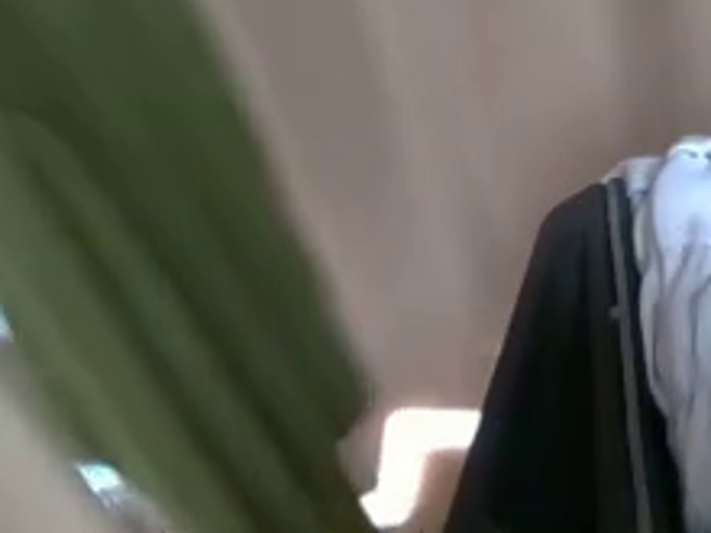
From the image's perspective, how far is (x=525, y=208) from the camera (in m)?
0.990

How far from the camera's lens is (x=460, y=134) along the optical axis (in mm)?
912

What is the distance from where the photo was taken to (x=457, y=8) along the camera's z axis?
84.5 cm

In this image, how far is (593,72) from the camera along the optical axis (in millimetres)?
938

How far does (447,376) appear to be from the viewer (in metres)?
1.056

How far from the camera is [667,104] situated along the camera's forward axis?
3.275 ft

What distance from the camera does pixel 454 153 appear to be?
918mm

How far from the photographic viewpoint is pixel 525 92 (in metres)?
0.917

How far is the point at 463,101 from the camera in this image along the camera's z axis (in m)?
0.896
